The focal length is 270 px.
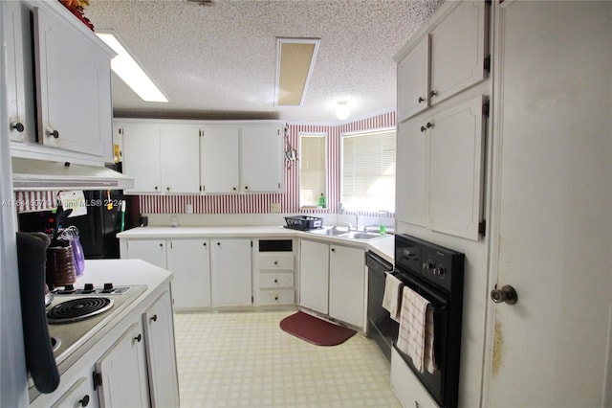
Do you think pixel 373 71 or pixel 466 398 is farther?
pixel 373 71

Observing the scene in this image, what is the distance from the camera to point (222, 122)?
3.30m

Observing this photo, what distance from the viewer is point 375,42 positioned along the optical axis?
1748mm

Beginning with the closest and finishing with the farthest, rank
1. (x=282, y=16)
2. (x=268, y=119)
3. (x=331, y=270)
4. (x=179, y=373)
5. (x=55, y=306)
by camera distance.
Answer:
(x=55, y=306), (x=282, y=16), (x=179, y=373), (x=331, y=270), (x=268, y=119)

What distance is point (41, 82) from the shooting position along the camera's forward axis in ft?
3.33

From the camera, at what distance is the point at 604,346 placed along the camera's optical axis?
67 centimetres

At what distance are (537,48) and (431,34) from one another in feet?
2.17

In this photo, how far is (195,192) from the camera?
131 inches

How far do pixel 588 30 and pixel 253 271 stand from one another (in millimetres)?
3046

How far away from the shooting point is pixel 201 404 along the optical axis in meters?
1.78

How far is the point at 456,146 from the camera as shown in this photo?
1198mm

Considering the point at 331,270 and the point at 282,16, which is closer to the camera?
the point at 282,16

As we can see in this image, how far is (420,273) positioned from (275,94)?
83.8 inches

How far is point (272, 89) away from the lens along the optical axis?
8.40 ft

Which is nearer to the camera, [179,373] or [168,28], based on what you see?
[168,28]

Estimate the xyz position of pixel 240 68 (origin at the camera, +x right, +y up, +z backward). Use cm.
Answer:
(-52, 107, -212)

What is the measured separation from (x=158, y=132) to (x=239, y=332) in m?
2.49

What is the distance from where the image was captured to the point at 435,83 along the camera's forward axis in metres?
1.35

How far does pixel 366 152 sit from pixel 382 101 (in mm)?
722

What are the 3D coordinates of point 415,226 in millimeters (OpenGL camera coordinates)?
(657, -135, -1606)

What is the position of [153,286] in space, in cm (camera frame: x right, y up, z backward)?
(-84, -46, -148)

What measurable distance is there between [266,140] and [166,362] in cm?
250

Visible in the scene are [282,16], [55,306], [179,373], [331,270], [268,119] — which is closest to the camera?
[55,306]
